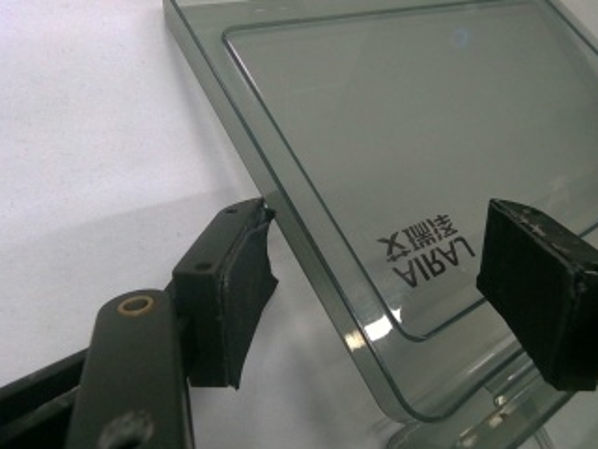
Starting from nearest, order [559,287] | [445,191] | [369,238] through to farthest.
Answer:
[559,287] < [369,238] < [445,191]

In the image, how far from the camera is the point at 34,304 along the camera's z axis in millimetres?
93

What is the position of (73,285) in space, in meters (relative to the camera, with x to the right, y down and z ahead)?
(-0.051, 0.014, 0.097)

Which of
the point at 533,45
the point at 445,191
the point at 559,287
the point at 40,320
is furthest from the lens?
the point at 533,45

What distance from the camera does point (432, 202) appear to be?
132mm

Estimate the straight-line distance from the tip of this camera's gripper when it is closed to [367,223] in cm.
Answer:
1.0

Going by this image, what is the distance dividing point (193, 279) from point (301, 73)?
3.78 inches

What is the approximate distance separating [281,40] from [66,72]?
0.07 m

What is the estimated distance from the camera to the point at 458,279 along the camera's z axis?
0.12m

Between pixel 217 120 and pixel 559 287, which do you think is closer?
pixel 559 287

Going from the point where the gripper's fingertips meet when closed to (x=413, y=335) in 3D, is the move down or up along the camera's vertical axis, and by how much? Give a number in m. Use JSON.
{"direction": "down", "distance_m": 0.028}

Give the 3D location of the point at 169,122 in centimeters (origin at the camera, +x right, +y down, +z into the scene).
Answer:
(-3.6, -2.9, 11.8)

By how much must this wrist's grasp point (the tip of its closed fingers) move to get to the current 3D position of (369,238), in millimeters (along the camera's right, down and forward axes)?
(0, 2, 4)

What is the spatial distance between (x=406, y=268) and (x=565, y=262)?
0.176 feet

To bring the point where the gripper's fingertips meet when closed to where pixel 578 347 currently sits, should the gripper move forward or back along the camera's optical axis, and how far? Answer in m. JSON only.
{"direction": "back", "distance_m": 0.048}

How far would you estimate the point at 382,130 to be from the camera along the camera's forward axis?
14.0cm

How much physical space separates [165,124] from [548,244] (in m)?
0.10

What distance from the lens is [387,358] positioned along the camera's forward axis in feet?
0.34

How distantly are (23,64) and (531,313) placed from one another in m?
0.13

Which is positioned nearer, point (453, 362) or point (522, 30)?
point (453, 362)

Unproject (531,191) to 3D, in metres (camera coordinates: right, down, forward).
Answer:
(0.090, -0.013, 0.149)

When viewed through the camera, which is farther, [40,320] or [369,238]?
[369,238]

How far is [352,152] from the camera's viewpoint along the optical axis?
133 mm

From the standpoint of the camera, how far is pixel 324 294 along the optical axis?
0.355 feet

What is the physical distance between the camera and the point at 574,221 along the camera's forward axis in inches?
5.94

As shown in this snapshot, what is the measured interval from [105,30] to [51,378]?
101mm

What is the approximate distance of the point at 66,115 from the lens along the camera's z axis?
11.0cm
